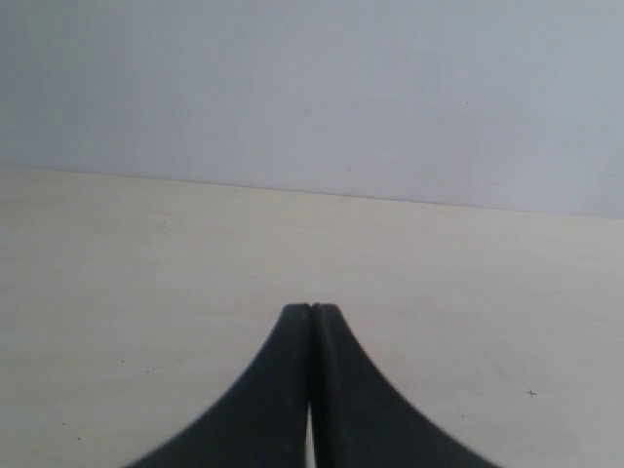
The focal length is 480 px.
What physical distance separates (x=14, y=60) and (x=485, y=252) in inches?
24.62

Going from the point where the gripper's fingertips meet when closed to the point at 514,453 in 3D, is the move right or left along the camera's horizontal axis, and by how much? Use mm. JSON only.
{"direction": "right", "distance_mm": 144}

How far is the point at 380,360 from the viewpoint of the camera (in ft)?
1.34

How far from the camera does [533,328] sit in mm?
496

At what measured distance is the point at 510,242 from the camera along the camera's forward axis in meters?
0.68

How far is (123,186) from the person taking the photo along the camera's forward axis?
625 millimetres

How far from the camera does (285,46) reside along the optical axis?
23.81 inches

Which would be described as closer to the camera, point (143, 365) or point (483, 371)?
point (143, 365)

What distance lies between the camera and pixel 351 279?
1.696 ft

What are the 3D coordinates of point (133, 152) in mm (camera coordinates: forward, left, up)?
(644, 236, 80)

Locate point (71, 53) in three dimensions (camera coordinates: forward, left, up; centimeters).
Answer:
(57.2, 28.1, 18.8)

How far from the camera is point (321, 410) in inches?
3.51

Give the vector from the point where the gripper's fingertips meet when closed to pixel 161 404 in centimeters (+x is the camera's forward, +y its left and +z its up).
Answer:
(21.2, 10.4, -10.0)

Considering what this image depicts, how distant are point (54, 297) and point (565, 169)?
0.73m

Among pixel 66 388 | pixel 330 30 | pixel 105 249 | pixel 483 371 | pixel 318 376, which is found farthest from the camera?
pixel 330 30

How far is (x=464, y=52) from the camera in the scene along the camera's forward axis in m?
0.65

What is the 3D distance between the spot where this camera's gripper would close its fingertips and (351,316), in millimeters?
347

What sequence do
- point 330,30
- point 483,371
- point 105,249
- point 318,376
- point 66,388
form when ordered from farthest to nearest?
point 330,30 > point 105,249 > point 483,371 > point 66,388 > point 318,376

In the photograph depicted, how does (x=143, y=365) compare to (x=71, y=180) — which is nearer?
(x=143, y=365)

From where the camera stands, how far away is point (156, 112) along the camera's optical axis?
2.040 ft

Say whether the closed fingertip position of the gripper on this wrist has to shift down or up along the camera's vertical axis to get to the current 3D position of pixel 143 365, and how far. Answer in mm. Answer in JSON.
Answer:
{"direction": "down", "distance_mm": 82}

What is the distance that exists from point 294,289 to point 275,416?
1.359 ft

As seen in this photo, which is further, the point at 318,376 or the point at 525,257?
the point at 525,257

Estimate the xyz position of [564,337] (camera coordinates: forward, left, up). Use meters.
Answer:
(0.487, -0.255, -0.126)

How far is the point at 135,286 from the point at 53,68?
0.31 metres

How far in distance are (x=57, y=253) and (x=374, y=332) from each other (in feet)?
1.03

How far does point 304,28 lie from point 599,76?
432mm
